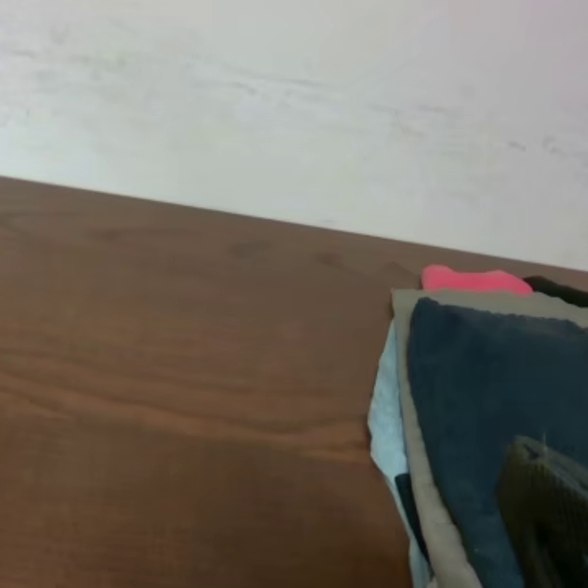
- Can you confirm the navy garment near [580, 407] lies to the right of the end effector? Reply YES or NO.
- YES
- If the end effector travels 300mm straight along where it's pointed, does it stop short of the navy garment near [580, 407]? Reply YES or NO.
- NO
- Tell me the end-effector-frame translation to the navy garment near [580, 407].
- right: 225mm / down: 140mm / forward: 211mm
